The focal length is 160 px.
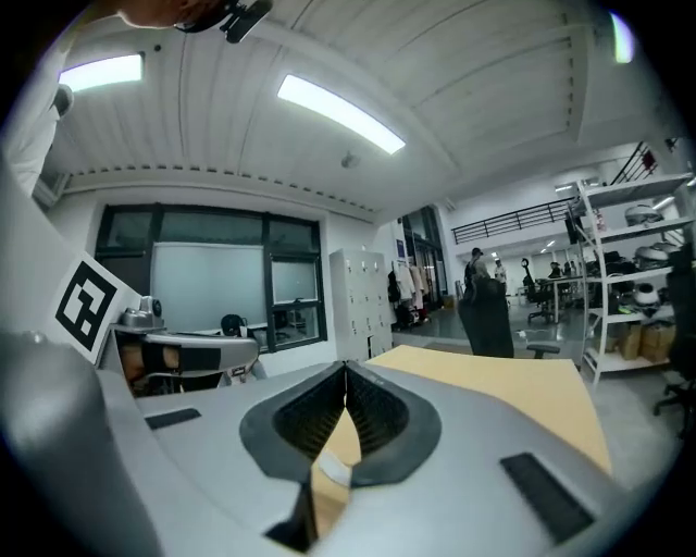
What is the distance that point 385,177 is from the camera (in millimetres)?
2241

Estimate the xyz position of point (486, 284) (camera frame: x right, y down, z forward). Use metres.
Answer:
(0.933, 0.020, 0.909)

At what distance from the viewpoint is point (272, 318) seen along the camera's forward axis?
7.727 feet

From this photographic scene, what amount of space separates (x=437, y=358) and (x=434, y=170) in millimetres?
2520

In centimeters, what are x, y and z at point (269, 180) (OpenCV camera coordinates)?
(-110.6, -145.5, 203.3)

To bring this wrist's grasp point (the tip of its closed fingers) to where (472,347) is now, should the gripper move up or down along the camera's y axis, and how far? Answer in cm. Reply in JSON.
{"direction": "down", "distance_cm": 36.6}

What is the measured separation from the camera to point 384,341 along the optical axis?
2.615 m

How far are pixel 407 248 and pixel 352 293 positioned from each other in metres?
3.007

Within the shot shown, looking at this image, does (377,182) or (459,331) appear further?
(459,331)

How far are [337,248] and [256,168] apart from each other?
1.716 meters

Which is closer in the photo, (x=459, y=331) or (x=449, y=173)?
(x=449, y=173)

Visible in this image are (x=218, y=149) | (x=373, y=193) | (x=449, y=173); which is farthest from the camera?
(x=373, y=193)

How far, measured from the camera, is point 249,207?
220.2cm

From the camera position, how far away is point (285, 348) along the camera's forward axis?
7.812 ft

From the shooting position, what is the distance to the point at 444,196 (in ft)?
7.461

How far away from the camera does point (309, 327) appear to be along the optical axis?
2.746 m

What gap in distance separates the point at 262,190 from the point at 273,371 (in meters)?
2.603

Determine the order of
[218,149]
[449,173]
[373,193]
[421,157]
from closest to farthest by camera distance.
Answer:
[218,149] → [421,157] → [449,173] → [373,193]

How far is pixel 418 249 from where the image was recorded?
16.242ft

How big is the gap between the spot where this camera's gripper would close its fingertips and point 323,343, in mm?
2819

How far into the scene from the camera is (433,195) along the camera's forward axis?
92.05 inches

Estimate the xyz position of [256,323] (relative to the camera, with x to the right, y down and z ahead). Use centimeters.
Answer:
(-133.1, 62.4, 223.3)

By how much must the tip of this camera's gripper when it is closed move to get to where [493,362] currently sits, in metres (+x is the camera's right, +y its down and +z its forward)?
(0.715, 0.340, 0.488)

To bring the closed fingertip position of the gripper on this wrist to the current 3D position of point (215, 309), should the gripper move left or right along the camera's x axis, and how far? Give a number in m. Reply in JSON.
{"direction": "left", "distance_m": 1.791}

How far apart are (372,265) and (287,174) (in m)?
1.859

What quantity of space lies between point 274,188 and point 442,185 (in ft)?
8.383

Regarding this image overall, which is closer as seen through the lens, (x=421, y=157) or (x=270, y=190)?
(x=421, y=157)
